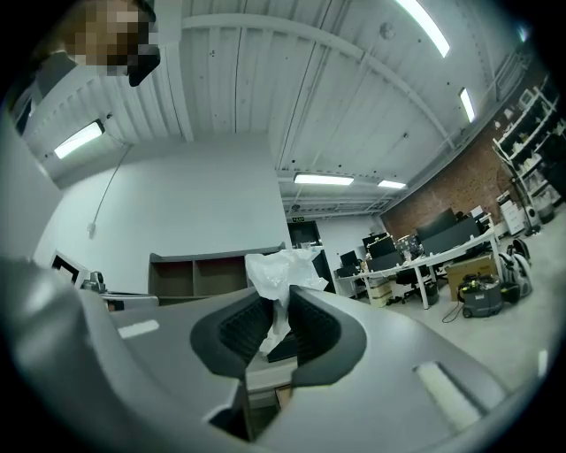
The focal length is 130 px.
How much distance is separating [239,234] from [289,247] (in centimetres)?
38.7

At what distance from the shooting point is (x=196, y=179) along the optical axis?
1.077 m

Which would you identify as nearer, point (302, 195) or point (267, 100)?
point (267, 100)

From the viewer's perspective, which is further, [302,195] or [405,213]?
[405,213]

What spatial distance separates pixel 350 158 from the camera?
231.0cm

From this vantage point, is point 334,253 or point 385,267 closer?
point 385,267

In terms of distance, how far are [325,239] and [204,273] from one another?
3.699m

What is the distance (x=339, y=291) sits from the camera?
327.8 centimetres

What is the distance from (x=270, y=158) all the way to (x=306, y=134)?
0.847 m

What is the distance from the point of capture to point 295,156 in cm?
208.5

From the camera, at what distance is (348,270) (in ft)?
9.445

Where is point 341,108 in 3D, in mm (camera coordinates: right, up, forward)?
(789, 1559, 1401)

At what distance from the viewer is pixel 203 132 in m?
1.367

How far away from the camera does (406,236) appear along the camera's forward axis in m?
1.748

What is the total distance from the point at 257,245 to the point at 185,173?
1.001 m

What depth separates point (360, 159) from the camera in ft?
7.729

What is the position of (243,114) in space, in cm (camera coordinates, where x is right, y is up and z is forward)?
(-48.5, 130.9, 131.8)

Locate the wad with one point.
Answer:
(283, 269)
